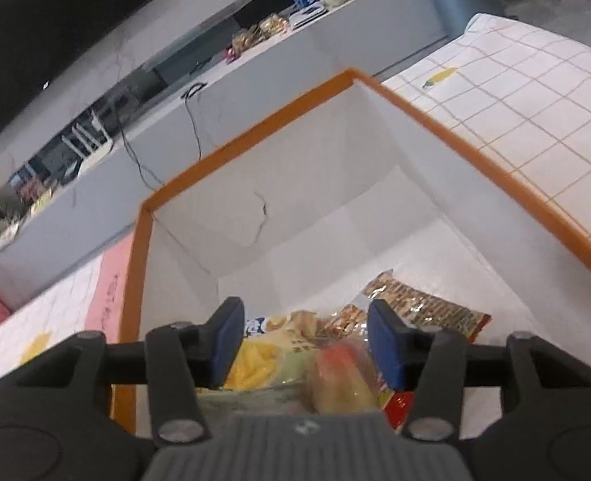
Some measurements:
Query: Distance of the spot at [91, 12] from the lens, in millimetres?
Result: 1313
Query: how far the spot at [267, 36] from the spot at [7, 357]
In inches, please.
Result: 54.9
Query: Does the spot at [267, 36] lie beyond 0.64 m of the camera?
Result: Yes
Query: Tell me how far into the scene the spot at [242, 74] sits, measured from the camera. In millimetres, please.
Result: 1424
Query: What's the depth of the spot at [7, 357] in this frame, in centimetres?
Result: 58.7
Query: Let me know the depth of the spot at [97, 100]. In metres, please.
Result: 1.631
